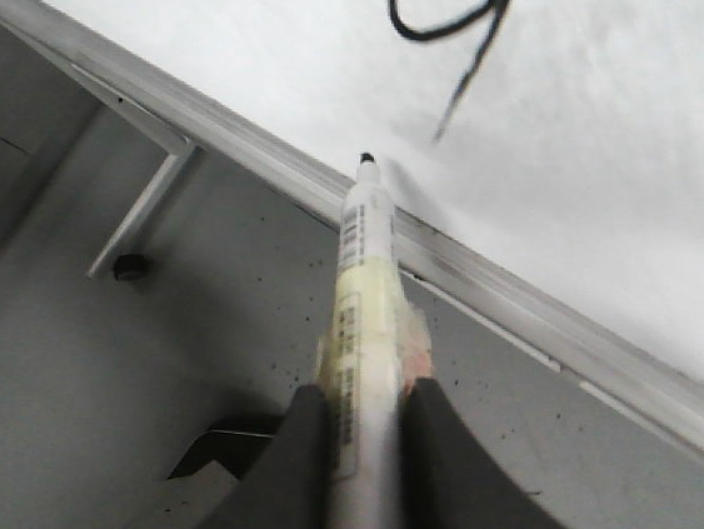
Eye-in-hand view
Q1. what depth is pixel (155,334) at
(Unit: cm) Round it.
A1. 120 cm

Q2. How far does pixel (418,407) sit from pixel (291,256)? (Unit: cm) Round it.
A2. 108 cm

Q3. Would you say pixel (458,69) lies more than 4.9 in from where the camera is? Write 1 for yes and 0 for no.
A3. 1

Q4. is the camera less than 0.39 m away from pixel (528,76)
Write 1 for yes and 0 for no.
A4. 1

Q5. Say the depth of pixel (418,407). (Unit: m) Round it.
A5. 0.10 m

